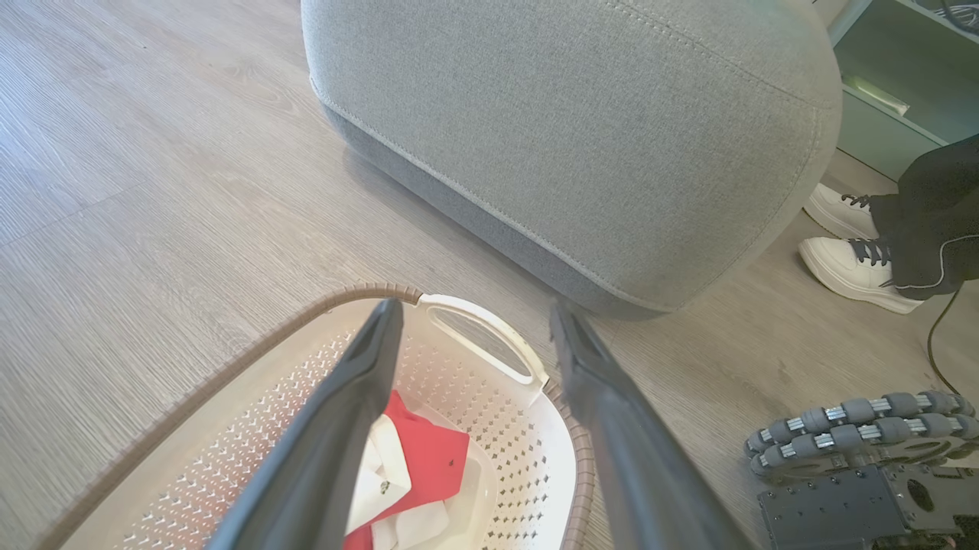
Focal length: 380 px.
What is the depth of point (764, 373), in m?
0.552
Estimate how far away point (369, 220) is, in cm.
53.6
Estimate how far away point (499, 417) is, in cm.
31.8
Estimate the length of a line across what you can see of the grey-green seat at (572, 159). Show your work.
Physical span ~ 50.4 cm
Endpoints: (366, 159), (828, 159)
Span in pixels = 828 - 366 = 462 px
